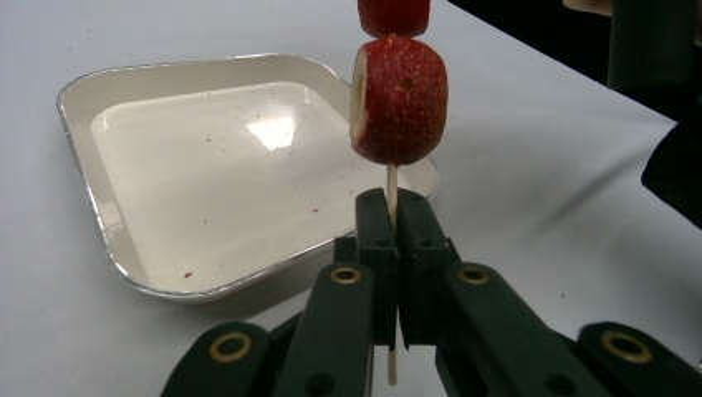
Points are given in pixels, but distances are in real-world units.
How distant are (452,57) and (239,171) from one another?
27.5 centimetres

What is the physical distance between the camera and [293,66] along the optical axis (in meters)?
0.247

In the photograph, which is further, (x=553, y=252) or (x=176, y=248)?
(x=553, y=252)

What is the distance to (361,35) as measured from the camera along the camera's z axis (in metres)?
0.351

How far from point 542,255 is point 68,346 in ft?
0.667

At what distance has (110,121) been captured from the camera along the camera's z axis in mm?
185

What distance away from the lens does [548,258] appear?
0.185 meters

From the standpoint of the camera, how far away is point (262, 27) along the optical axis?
0.314m

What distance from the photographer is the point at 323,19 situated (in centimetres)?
36.0

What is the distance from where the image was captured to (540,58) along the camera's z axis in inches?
16.42

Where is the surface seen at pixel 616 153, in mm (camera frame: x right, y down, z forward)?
(213, -37, 285)

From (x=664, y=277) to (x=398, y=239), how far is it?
0.638 feet

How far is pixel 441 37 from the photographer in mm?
396

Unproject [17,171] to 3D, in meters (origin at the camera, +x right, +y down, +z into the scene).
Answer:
(-0.146, -0.012, 0.155)

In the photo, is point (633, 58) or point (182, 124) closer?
point (633, 58)

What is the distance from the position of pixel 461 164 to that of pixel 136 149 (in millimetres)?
184

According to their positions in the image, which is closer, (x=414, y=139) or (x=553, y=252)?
(x=414, y=139)
